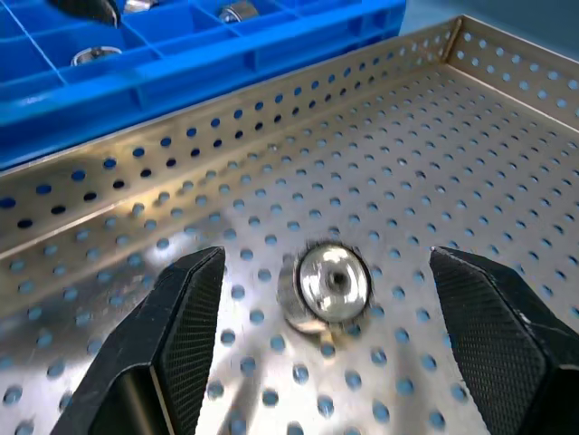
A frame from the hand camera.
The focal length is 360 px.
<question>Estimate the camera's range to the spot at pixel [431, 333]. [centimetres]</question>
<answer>about 15.7 centimetres</answer>
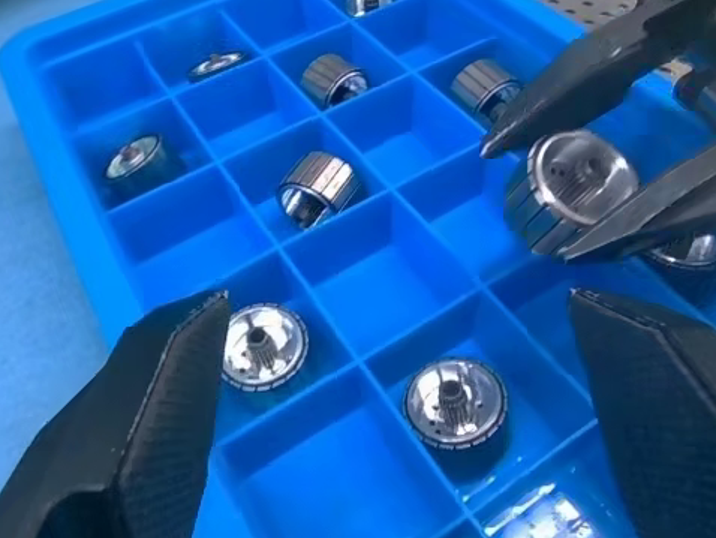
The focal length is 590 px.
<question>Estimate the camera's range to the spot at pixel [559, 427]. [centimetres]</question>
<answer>about 20.0 centimetres</answer>
